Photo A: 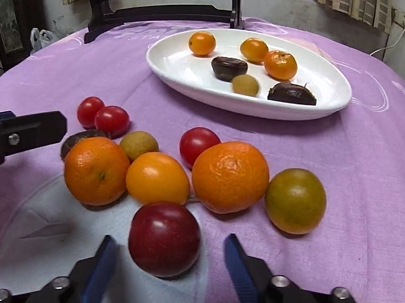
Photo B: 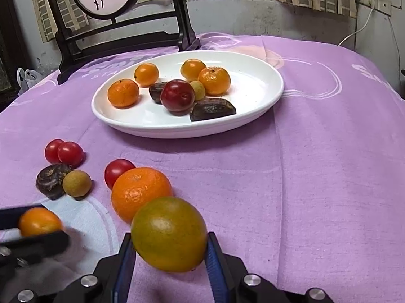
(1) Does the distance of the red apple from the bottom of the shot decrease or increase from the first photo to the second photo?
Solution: Increase.
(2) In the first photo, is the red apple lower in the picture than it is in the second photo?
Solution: Yes.
